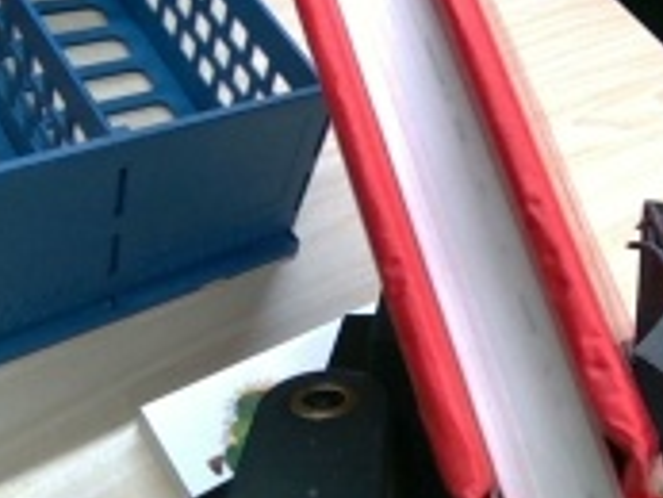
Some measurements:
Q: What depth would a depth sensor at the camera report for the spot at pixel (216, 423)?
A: 31.2 cm
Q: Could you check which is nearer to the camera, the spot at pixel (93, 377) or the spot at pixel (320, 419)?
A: the spot at pixel (320, 419)
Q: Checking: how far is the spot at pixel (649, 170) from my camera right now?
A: 48.3 cm
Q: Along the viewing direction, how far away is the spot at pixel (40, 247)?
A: 29.3 cm
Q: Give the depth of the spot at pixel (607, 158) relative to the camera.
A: 47.9 cm
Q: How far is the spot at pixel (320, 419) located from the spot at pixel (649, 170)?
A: 45.7 cm
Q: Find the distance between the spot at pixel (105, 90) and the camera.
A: 41.3 cm
